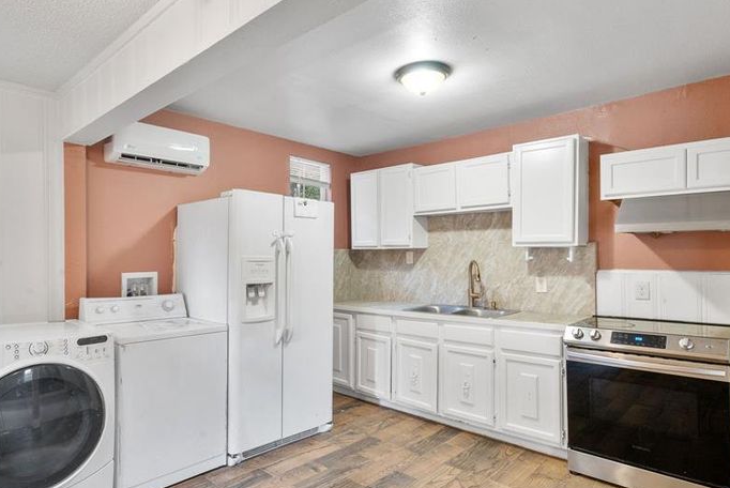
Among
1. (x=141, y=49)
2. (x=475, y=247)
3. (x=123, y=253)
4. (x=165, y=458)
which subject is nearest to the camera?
(x=141, y=49)

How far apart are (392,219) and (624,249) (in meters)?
1.88

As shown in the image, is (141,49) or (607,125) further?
(607,125)

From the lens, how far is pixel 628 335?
2721mm

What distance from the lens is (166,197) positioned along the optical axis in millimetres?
3299

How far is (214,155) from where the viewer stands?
3.63m

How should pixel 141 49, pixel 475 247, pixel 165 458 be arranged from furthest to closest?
pixel 475 247 > pixel 165 458 > pixel 141 49

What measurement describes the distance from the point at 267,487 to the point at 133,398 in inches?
36.4

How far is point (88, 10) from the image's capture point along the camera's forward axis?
1.88m

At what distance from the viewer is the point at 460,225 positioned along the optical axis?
4.22 metres

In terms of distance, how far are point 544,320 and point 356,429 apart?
5.26 ft

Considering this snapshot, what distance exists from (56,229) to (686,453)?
3.85 m

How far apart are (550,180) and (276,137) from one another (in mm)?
2338

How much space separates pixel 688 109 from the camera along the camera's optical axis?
3164 millimetres

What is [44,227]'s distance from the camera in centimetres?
270

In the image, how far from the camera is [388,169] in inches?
172

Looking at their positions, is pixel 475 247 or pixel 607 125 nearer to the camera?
pixel 607 125

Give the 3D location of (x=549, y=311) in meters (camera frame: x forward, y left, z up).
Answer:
(3.67, -1.43, -0.53)

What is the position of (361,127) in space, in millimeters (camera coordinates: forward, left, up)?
(3943, 44, 1000)

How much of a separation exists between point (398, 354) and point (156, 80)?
2.80 m

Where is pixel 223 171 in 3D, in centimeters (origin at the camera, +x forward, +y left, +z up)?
(369, 118, 60)

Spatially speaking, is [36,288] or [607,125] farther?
[607,125]

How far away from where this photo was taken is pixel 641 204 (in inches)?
120
